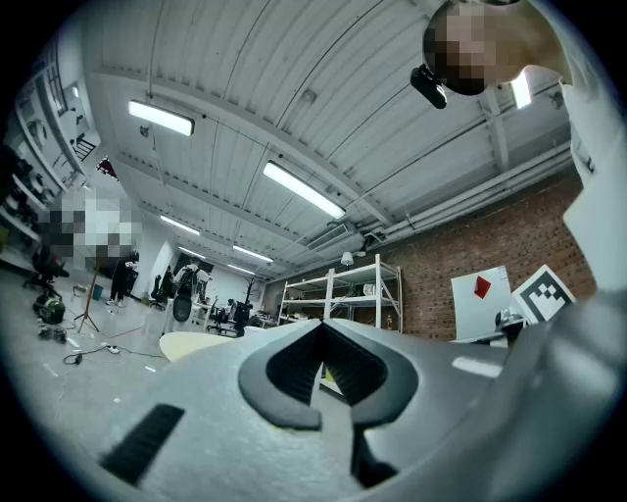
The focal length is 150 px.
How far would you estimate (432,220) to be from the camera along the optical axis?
1823 millimetres

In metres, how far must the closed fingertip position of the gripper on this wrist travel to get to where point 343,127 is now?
1.93

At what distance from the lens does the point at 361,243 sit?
9.424ft

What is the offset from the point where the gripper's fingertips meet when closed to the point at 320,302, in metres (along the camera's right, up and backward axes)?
(0.072, -0.919, -2.499)

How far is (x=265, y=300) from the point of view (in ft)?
18.29

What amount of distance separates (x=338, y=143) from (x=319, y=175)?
0.56m

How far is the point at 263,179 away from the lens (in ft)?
7.29

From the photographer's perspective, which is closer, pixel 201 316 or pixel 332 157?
pixel 332 157

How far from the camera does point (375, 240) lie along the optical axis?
8.802 ft

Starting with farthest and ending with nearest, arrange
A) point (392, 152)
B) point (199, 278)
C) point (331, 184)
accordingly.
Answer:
point (199, 278), point (331, 184), point (392, 152)

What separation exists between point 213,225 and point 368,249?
420.8 cm

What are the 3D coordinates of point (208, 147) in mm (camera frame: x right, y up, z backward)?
(-1629, 1534, -1667)

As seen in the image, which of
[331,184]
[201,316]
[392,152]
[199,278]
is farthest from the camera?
[201,316]

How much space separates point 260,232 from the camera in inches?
148.28

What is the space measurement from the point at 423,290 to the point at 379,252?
1.09 m

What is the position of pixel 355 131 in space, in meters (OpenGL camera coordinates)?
(0.438, 1.334, -1.391)

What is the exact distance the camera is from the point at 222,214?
320.7 cm

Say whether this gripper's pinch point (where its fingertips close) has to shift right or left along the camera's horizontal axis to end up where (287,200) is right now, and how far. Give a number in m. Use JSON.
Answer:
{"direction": "left", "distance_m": 0.534}

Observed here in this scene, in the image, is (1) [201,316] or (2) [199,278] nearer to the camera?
(2) [199,278]

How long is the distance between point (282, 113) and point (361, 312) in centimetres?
321.9

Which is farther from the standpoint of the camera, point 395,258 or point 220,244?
point 220,244

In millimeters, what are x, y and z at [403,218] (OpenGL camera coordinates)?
(1617, 582, -2503)

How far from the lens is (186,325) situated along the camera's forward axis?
2060 millimetres

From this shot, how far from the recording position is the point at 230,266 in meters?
5.41

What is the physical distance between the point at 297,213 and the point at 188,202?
9.095ft

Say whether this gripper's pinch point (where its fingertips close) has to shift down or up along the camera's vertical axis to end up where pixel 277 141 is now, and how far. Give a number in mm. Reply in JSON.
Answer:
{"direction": "up", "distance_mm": 1252}

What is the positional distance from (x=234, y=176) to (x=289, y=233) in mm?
1724
